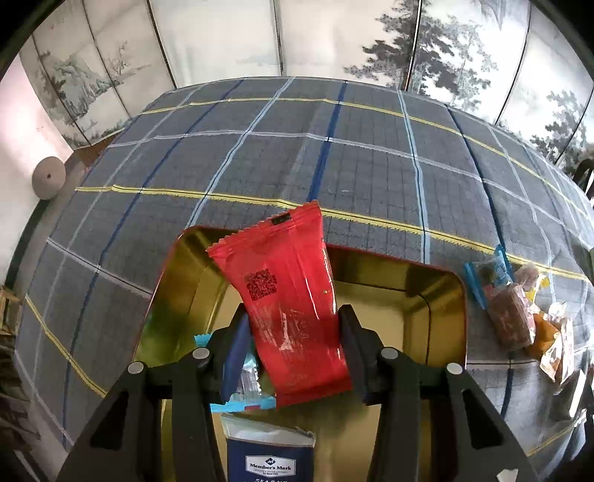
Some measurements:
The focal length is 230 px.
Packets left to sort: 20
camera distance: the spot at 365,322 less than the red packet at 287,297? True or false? false
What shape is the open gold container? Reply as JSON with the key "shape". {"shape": "rectangular"}
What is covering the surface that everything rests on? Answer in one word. Tablecloth
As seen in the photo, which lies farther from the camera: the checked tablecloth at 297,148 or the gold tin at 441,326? the checked tablecloth
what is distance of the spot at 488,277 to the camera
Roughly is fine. approximately 0.14 m
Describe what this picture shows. A black two-fingered gripper holds a red packet over an open gold container, with more small wrapped items lying to the right and painted panels in the background.
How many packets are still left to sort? There are 20 packets left to sort.
